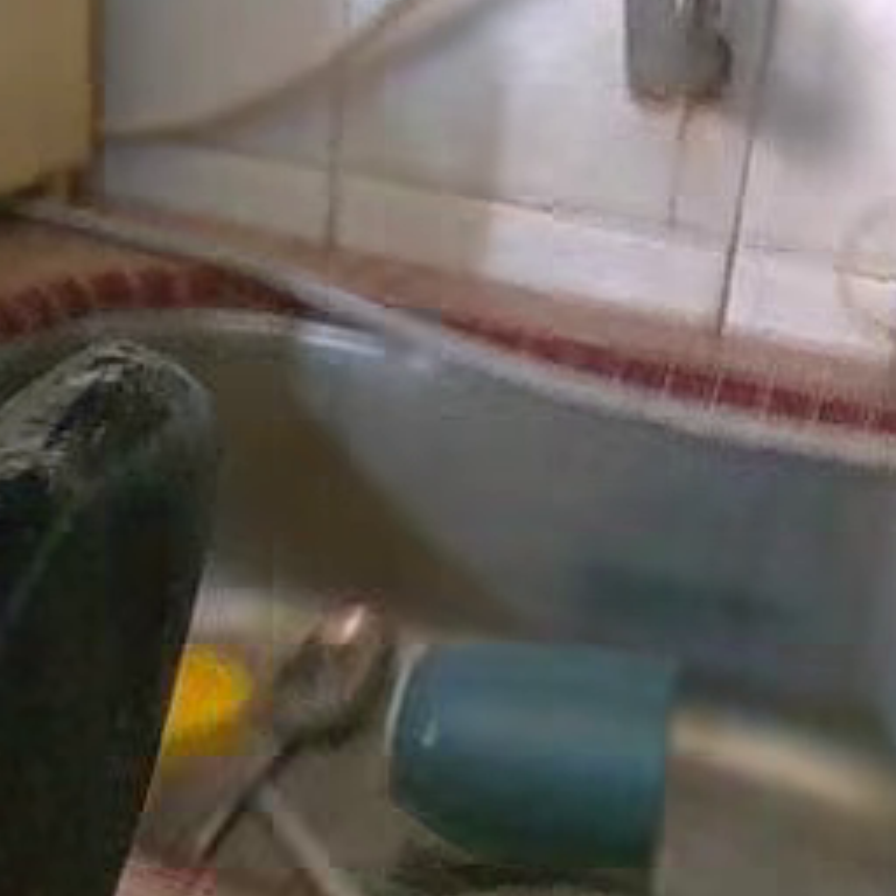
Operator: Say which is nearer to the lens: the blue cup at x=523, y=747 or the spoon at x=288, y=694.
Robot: the blue cup
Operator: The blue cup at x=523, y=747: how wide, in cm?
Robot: 9.3cm
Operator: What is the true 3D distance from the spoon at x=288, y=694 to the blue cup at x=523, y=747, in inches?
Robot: 5.1in
